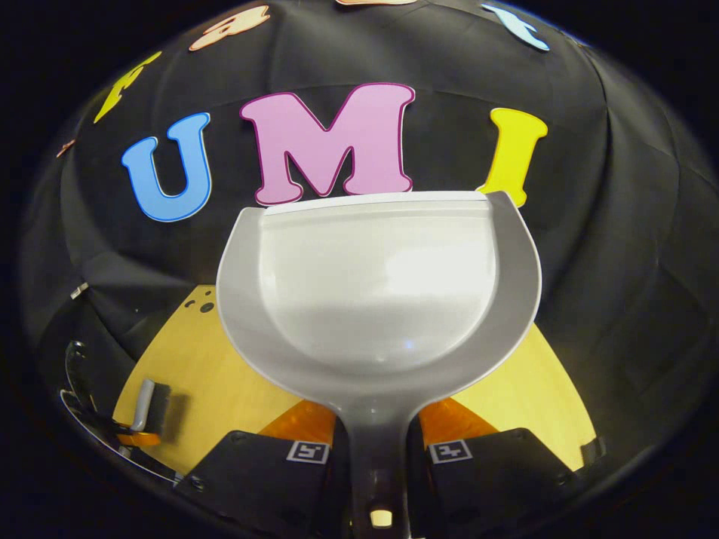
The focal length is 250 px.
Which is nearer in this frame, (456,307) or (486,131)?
(456,307)

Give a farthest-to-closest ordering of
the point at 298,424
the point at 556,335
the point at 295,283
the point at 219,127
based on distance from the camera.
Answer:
the point at 556,335 → the point at 219,127 → the point at 295,283 → the point at 298,424

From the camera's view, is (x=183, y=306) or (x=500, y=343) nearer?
(x=500, y=343)

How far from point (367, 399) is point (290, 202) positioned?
1.762 feet

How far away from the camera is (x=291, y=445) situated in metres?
0.061

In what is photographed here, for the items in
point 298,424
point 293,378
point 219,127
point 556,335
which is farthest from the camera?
point 556,335

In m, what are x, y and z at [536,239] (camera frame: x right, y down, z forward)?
(0.528, -0.108, 0.578)

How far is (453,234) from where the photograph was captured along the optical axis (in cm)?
15.9

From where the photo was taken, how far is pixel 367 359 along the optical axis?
140 mm

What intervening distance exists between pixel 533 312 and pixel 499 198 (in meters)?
0.098

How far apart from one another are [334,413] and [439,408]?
0.050 m

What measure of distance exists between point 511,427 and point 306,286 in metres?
0.447

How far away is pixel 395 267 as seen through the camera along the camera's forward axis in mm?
161

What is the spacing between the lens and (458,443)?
5.8 centimetres

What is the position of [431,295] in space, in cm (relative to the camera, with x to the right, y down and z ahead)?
(4.7, 1.9, 15.2)

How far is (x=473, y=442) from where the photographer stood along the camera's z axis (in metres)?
0.056

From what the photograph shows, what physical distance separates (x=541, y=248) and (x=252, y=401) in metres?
0.891

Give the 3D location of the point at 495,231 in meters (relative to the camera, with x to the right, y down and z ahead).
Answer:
(0.098, -0.032, 0.154)

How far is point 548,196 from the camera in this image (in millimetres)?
482

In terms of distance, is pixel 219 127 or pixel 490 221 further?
pixel 219 127

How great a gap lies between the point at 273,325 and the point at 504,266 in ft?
0.538

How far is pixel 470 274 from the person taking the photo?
15.1 centimetres

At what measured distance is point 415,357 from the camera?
0.450 feet
